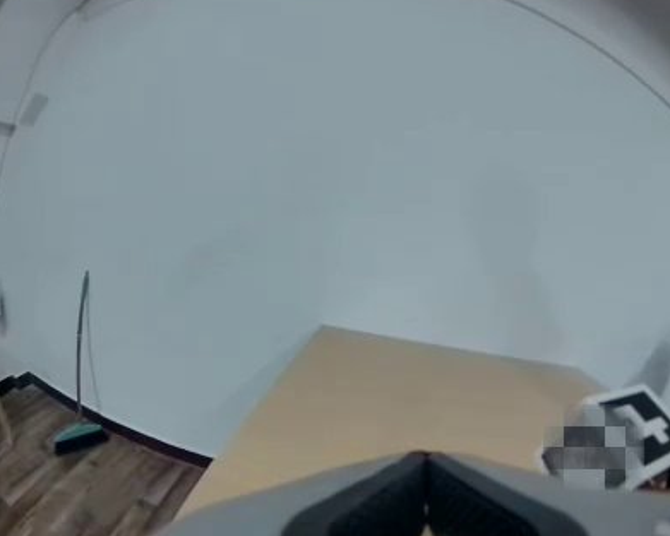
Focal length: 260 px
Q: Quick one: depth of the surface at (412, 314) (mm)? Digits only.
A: 725
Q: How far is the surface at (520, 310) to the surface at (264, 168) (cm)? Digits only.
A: 88.8
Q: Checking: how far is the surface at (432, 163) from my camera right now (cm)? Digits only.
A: 70.6
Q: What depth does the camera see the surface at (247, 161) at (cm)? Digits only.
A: 78.2
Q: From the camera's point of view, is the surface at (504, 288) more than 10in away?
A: Yes.
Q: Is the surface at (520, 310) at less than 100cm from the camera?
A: Yes.
